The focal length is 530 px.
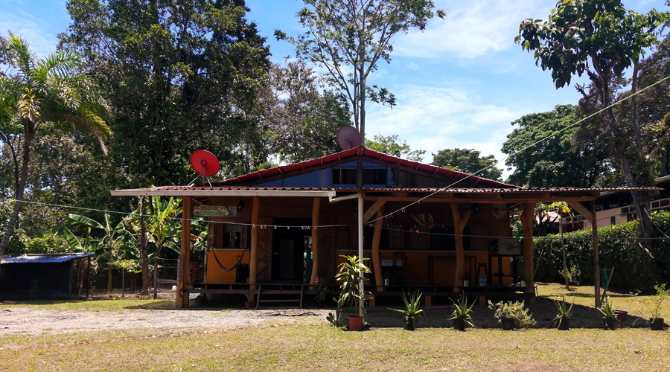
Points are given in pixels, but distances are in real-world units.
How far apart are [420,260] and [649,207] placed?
34.0ft

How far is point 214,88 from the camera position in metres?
24.3

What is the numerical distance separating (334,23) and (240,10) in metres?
6.32

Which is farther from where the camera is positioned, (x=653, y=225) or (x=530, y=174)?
(x=530, y=174)

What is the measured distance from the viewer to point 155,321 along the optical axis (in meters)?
12.1

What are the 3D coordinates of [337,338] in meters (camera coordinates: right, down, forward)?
(0.05, 2.80, 9.73)

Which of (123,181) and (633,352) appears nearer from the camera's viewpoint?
(633,352)

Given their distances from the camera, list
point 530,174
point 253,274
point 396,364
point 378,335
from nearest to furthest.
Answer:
1. point 396,364
2. point 378,335
3. point 253,274
4. point 530,174

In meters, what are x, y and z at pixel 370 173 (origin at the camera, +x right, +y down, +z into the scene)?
(1.11, -0.39, 16.72)

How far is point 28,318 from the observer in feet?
42.3

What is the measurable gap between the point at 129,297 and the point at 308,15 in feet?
62.5

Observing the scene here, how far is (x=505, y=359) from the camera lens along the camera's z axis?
7.92 m

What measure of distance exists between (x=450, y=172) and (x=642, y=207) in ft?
28.2

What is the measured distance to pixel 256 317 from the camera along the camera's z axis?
511 inches

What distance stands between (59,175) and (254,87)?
41.4 ft

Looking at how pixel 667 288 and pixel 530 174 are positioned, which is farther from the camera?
pixel 530 174

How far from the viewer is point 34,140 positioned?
2506cm

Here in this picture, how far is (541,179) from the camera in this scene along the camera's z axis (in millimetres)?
37219

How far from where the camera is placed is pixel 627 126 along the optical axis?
25.2 meters

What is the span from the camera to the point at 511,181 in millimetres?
40969

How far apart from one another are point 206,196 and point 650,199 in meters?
16.3

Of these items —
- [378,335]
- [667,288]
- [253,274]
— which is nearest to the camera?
[378,335]

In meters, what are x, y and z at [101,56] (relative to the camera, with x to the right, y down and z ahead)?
(-10.79, -5.97, 24.53)
